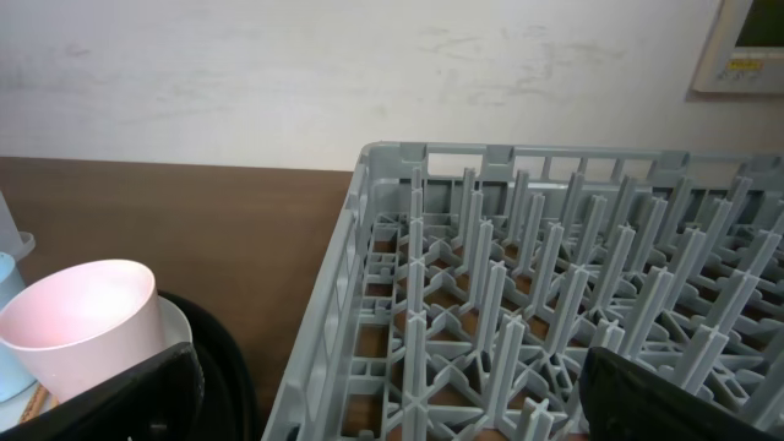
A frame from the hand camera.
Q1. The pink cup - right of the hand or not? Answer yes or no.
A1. no

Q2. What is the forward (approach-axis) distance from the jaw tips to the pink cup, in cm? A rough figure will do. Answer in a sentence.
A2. The along-axis distance from the fingertips to the pink cup works out to 13 cm.

